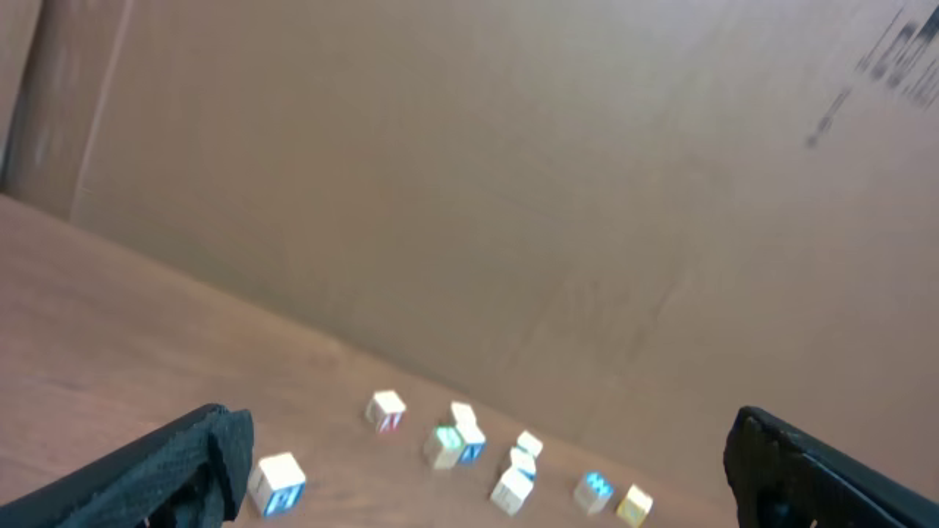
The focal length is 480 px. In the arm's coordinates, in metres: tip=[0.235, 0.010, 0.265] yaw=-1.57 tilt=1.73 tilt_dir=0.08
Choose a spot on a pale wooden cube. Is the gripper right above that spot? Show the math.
Pale wooden cube: pixel (275, 478)
Where the gripper would land: below the image
Offset right in the image ≈ -0.042 m
Offset up in the image ≈ 0.231 m
Image right, in the arm's axes = (cos(yaw), sin(yaw)) = (cos(-1.57), sin(-1.57)) = (0.001, -1.000)
Image up, in the arm's axes = (-sin(yaw), cos(yaw)) = (1.000, 0.001)
Move = offset right × image right + offset up × image up = -0.042 × (0.001, -1.000) + 0.231 × (1.000, 0.001) = (0.231, 0.042) m
New position = tip + move = (0.235, 0.010) + (0.231, 0.042) = (0.466, 0.052) m
Length of the move = √(0.231² + 0.042²) = 0.235 m
Lined up (within 0.02 m)? 0.235 ≥ 0.02, so no
